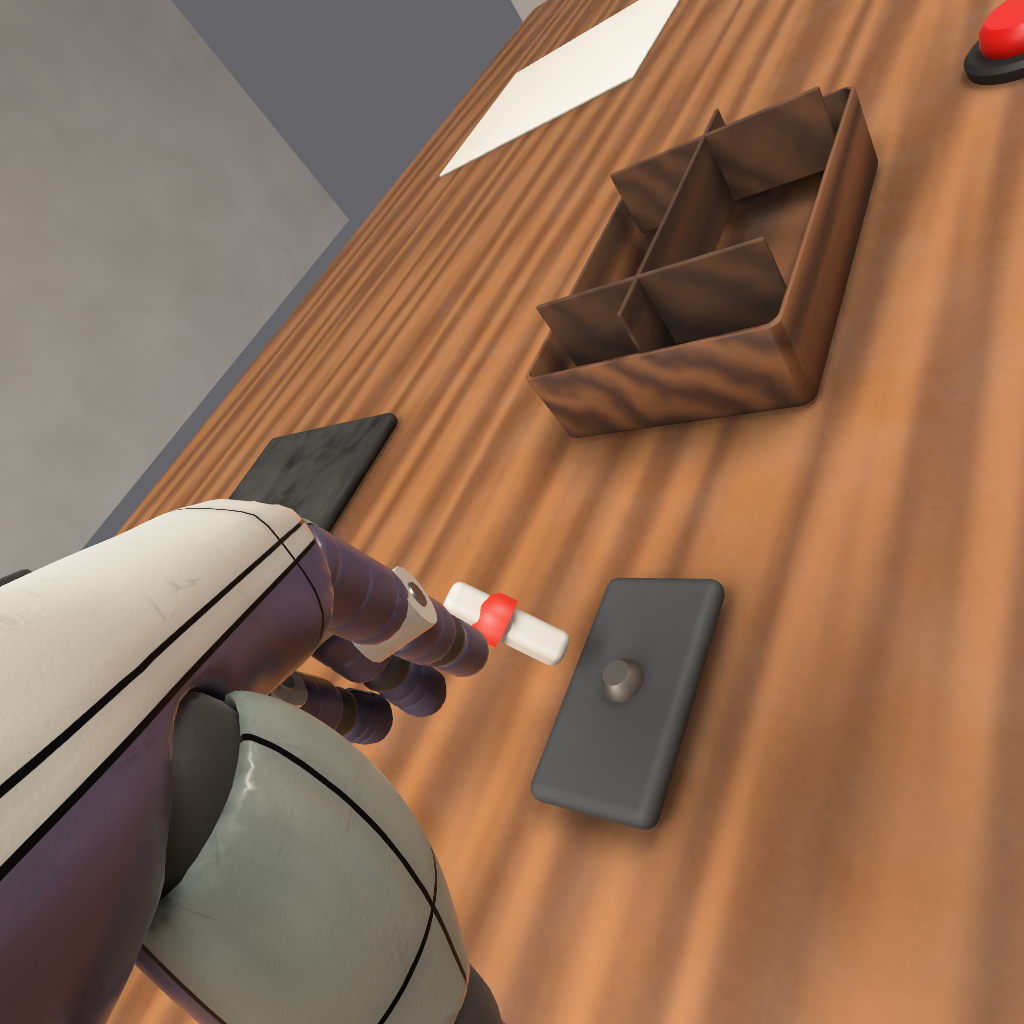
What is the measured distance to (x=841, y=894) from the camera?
23.8 cm

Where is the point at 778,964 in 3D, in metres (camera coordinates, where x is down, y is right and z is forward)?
(0.142, 0.084, 0.235)

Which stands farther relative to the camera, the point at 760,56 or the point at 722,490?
the point at 760,56

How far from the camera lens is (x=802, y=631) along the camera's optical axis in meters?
0.30

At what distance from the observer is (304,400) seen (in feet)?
2.73

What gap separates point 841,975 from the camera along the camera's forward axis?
224 millimetres

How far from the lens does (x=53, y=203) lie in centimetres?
367.7

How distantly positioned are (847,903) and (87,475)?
13.631 ft

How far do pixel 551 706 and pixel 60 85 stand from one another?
15.185 feet

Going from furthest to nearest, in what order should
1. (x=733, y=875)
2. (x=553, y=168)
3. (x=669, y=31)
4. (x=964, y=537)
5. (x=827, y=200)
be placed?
(x=669, y=31) → (x=553, y=168) → (x=827, y=200) → (x=964, y=537) → (x=733, y=875)

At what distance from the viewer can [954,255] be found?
1.282ft

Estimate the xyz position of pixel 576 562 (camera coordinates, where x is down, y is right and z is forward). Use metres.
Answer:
(0.027, 0.035, 0.407)

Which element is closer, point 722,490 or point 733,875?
point 733,875

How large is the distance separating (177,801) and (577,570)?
33.8 centimetres

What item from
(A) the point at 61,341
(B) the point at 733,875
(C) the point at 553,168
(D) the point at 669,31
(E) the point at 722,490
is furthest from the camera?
(A) the point at 61,341

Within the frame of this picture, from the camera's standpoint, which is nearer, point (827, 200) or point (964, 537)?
point (964, 537)

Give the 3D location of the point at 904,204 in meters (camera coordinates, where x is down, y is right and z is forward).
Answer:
(-0.182, 0.232, 0.442)

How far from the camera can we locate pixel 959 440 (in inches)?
12.53

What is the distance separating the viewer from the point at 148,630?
7.8 cm

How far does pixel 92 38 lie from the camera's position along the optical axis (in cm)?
384.8

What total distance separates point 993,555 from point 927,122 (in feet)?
1.14

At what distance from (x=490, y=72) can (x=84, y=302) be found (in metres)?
3.17

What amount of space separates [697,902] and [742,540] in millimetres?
159
